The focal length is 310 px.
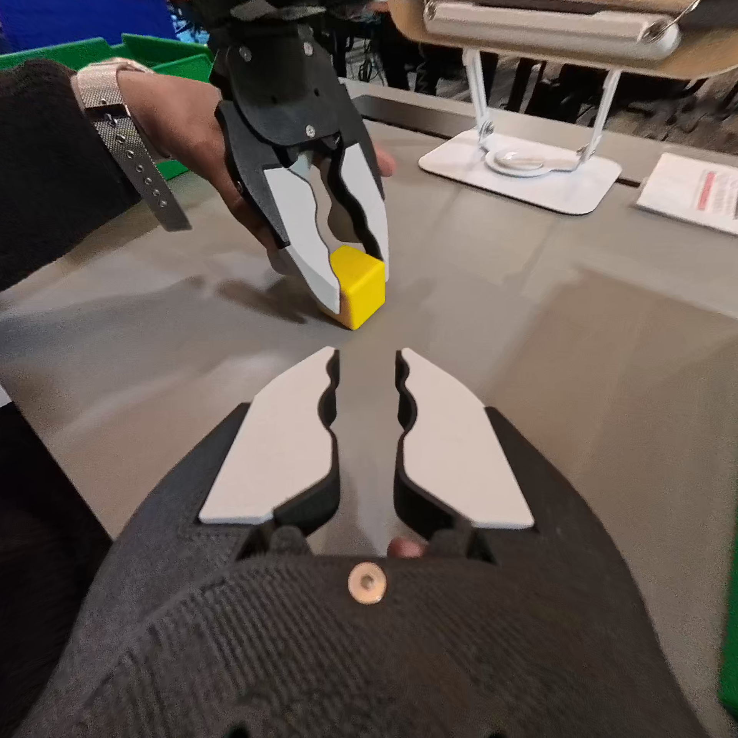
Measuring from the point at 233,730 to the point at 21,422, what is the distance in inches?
11.74

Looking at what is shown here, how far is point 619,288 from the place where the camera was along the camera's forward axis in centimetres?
27.3

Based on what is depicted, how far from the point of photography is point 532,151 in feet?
1.402

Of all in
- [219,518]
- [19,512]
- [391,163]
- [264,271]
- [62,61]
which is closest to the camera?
[219,518]

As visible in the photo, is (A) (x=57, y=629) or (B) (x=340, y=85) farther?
(B) (x=340, y=85)

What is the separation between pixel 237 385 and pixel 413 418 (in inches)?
6.40

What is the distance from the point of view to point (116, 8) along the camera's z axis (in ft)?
1.852

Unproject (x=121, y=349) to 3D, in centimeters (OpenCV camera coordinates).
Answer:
(-19.1, -1.5, 23.9)

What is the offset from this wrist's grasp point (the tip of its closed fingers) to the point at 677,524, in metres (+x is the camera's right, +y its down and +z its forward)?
(0.163, 0.089, 0.017)

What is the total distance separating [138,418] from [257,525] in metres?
0.191

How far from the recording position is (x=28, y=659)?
5.46 inches

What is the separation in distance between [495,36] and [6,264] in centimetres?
43.6

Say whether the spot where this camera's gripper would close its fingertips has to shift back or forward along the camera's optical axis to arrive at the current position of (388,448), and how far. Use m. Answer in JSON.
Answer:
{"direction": "forward", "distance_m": 0.044}

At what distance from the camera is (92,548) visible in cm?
17.1

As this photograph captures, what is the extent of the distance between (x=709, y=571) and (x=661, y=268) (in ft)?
0.849

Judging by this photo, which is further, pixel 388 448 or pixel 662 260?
pixel 662 260

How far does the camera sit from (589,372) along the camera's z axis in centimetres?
22.1

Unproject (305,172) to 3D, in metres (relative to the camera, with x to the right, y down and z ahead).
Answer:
(-0.043, -0.131, 0.206)

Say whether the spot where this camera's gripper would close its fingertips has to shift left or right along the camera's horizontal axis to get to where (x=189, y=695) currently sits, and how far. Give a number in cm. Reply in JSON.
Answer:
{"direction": "left", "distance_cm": 2.2}

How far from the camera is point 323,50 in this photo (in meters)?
0.182

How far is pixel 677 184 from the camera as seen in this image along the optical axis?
14.83 inches

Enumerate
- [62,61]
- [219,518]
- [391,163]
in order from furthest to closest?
[62,61], [391,163], [219,518]

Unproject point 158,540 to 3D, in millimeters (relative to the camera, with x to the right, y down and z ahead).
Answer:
(-40, 33, 60)

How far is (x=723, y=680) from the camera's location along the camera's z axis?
0.126 metres

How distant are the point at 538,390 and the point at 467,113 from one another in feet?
1.860

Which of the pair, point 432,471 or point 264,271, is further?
point 264,271

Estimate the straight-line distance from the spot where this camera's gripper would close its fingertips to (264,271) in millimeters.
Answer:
195
